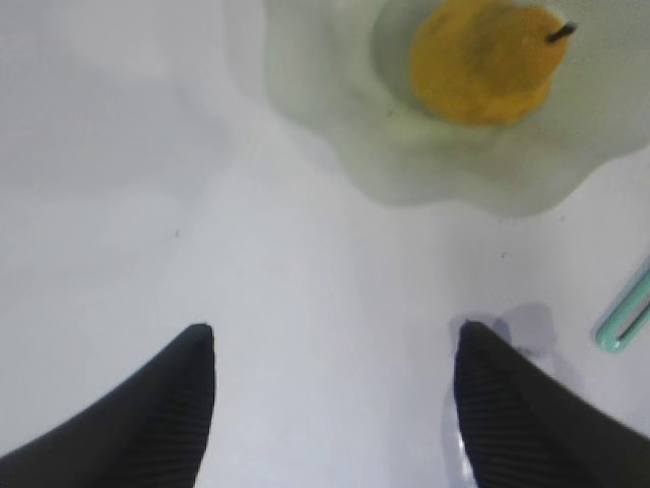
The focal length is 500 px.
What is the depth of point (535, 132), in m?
0.304
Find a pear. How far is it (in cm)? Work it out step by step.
Location: (485, 56)
Edges: (411, 48), (551, 76)
Size in pixels = √((551 - 411)² + (76 - 48)²) = 143 px
True size ≈ 7.3 cm
Depth = focal length · true size / size in pixels = 500 · 7.3 / 143 = 25.5 cm
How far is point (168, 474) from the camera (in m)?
0.090
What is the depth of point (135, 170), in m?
0.315
